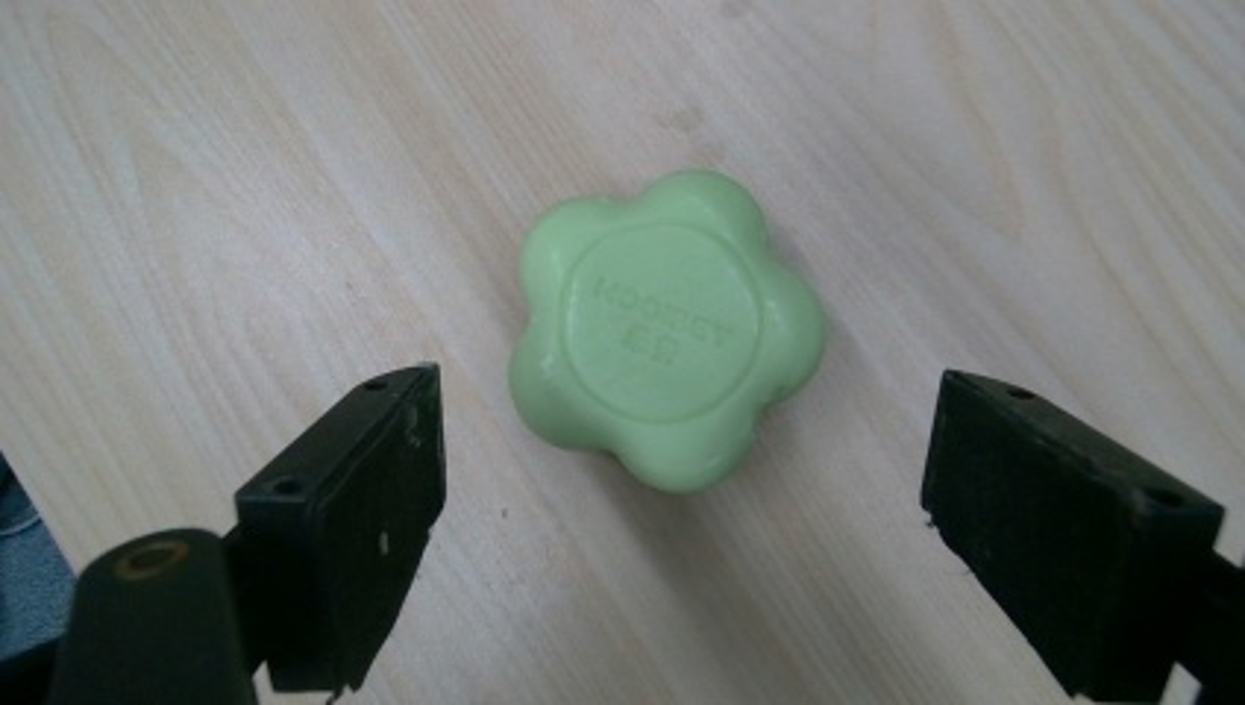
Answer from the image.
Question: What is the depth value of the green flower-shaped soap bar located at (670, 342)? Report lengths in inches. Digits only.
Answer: 4.7

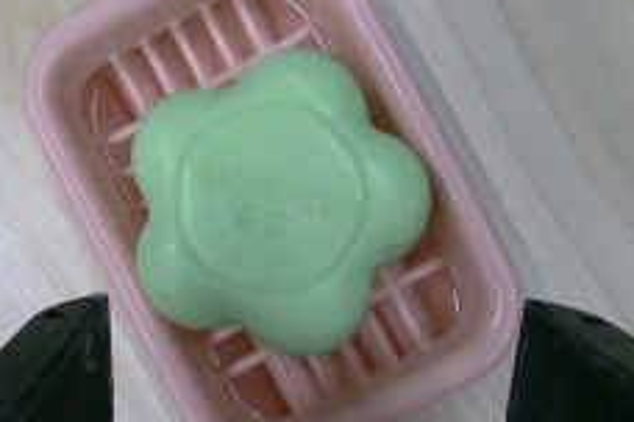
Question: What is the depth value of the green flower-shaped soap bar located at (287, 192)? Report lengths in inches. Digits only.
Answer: 4.7

